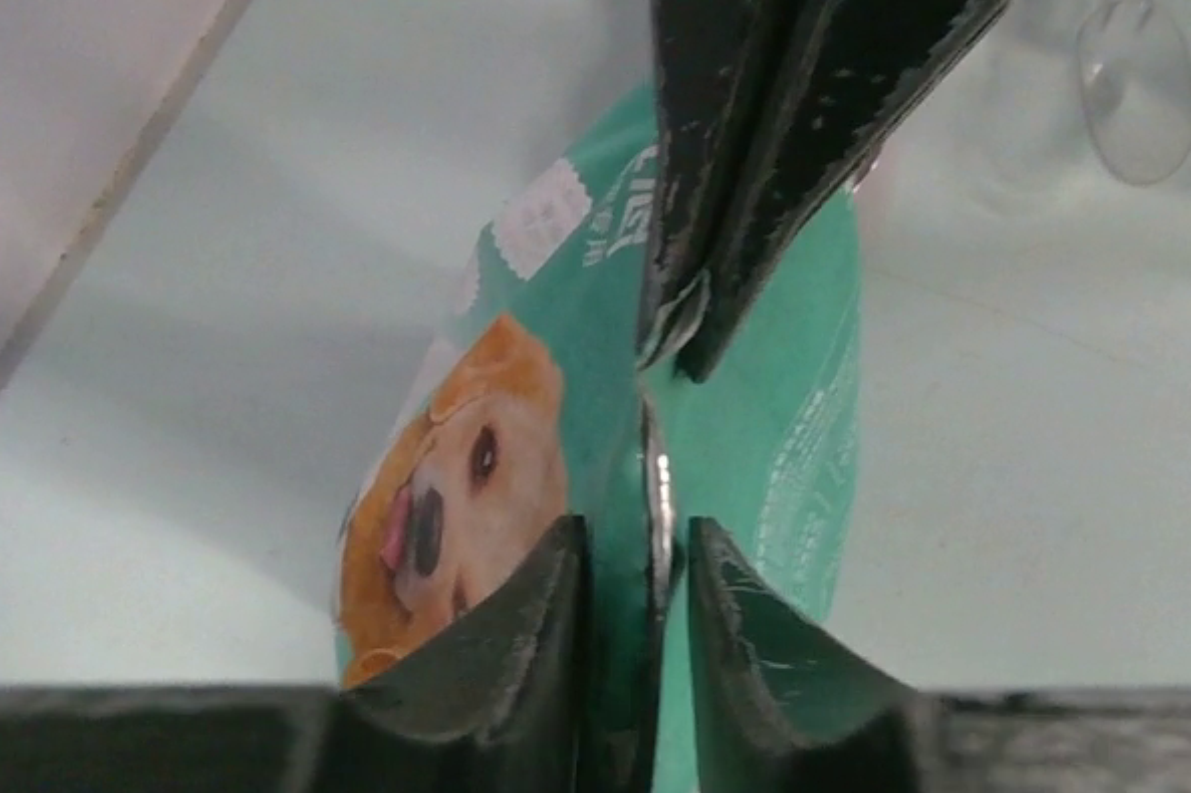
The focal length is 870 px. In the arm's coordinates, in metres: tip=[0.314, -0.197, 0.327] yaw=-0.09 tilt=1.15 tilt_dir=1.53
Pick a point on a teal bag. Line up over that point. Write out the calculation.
Teal bag: pixel (517, 452)
Where the gripper would land: (636, 532)
Gap right in the picture: about -0.027 m
Gap up in the picture: about 0.020 m
Picture right, in the arm's axes = (cos(yaw), sin(yaw)) = (cos(-0.09), sin(-0.09)) = (0.996, -0.090)
Picture up, in the arm's axes = (-sin(yaw), cos(yaw)) = (0.090, 0.996)
Move = gap right * picture right + gap up * picture up = -0.027 * (0.996, -0.090) + 0.020 * (0.090, 0.996) = (-0.025, 0.022) m
Goal = tip + move = (0.314, -0.197) + (-0.025, 0.022) = (0.289, -0.175) m
Distance to move = sqrt((-0.025)^2 + 0.022^2) = 0.033 m
Lined up to begin with (within 0.02 m)? 0.033 >= 0.02, so no
